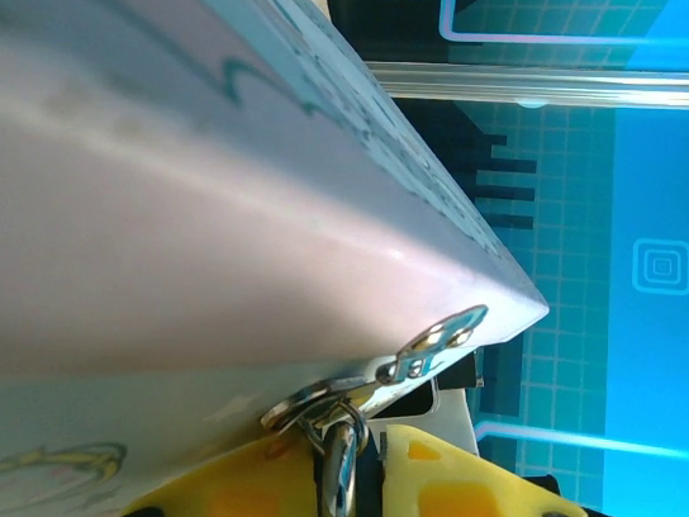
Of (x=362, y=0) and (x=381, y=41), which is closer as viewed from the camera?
(x=362, y=0)

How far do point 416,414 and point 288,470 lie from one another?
129mm

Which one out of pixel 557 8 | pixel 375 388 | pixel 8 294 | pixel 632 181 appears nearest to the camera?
pixel 8 294

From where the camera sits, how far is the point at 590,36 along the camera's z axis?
0.661 m

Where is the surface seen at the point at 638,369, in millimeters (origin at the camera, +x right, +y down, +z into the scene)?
(396, 149, 653)

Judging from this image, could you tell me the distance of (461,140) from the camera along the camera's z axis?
2.494 feet

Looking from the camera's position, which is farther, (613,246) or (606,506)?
(613,246)

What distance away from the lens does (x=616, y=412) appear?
2.119 ft

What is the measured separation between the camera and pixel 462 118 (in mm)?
767

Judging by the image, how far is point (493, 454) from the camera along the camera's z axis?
2.156 ft

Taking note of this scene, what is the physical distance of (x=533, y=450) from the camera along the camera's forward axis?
0.651 meters

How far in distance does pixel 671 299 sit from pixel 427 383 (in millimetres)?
628

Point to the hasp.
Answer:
(446, 341)

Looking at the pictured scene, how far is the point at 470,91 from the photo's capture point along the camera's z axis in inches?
29.78

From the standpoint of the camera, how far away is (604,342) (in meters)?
0.667

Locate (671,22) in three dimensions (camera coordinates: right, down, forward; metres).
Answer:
(0.410, -0.295, 0.620)

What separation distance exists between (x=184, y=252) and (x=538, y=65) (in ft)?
2.641

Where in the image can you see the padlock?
(342, 458)

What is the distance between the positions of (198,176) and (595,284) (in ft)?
2.440
